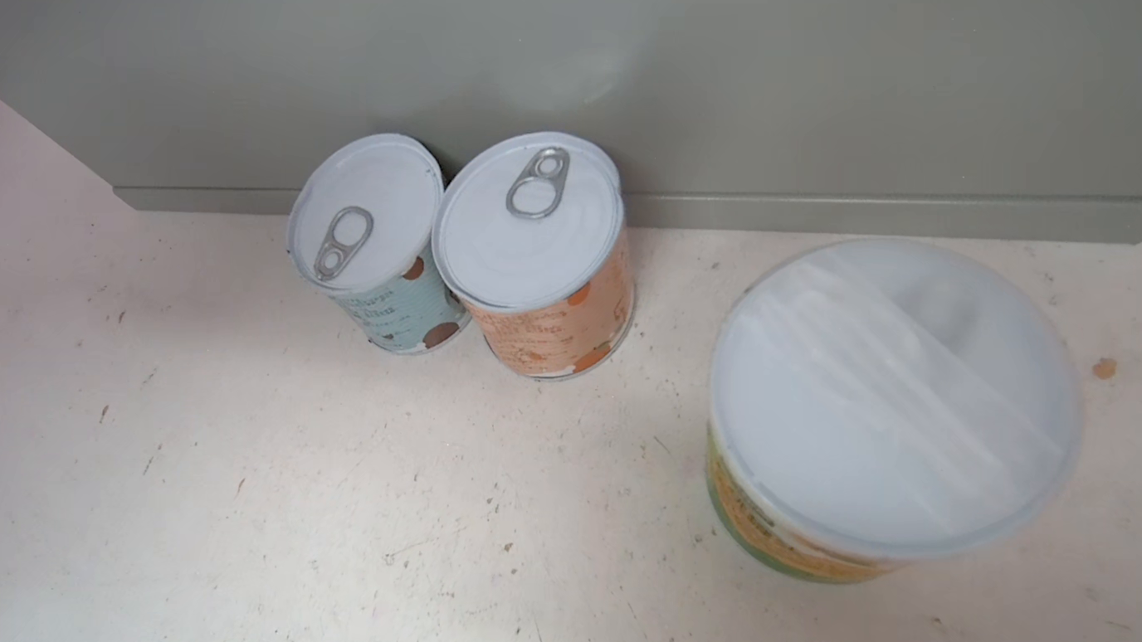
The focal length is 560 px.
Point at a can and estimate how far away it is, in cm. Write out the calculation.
Location: (528, 237)
Edges: (440, 270), (628, 245)
Size in the image = sqrt((628 - 440)^2 + (270 - 245)^2) = 190 px
Physical size: about 7.1 cm
Depth = focal length * physical size / size in the image = 560 * 7.1 / 190 = 20.9 cm
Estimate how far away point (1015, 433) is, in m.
0.12
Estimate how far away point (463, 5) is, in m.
0.19
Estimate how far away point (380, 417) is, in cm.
27.6
